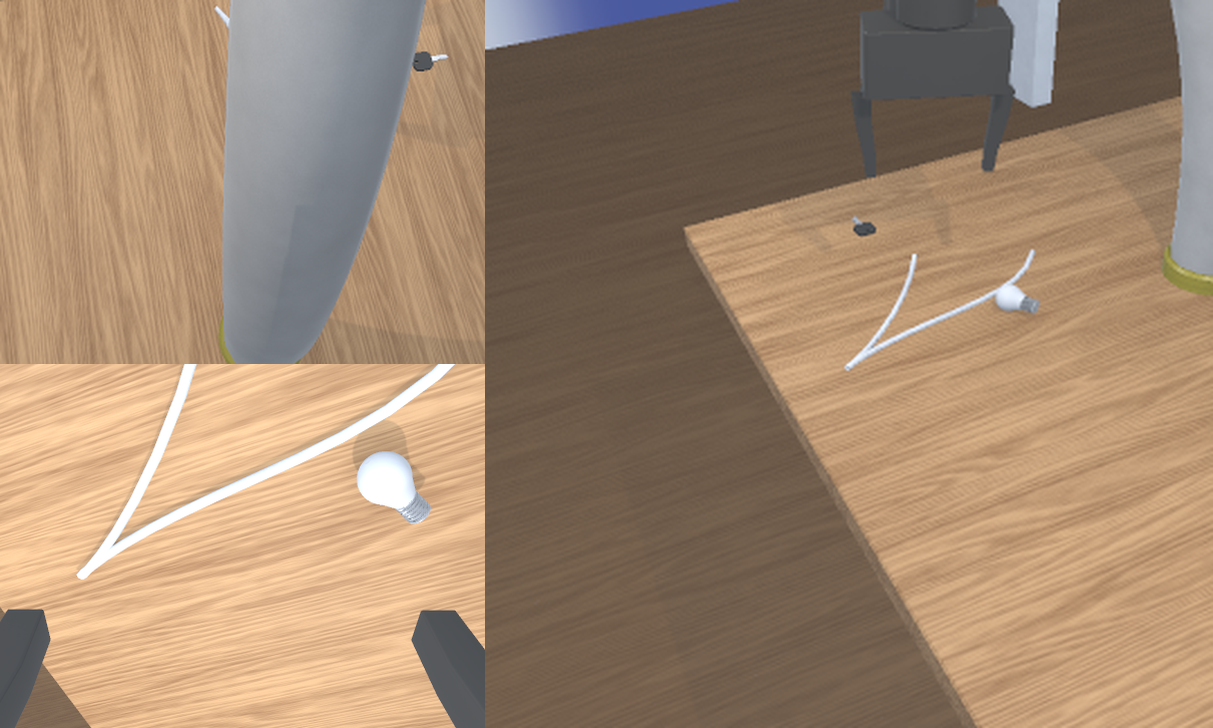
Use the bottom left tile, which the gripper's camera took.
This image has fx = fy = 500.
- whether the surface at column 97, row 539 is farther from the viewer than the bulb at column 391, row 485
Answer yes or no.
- Yes
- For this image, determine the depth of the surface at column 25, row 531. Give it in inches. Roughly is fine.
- Somewhere near 11 inches.
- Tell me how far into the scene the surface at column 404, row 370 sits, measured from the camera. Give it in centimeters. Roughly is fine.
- About 25 centimeters.
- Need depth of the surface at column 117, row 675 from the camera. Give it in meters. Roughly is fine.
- Depth: 0.36 meters.
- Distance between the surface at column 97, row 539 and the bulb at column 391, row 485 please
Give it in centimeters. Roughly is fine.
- roughly 17 centimeters
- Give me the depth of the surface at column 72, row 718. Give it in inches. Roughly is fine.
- Its depth is about 71 inches.
